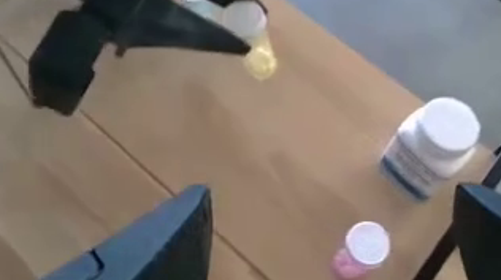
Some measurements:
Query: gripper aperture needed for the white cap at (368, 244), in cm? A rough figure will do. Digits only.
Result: 3
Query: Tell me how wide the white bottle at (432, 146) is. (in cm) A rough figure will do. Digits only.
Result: 5
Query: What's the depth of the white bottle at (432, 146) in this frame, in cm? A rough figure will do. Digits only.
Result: 33
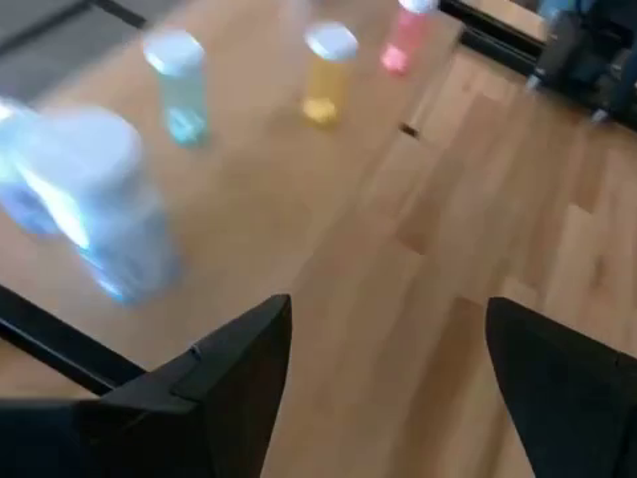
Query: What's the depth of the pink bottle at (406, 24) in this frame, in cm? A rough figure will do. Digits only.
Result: 31
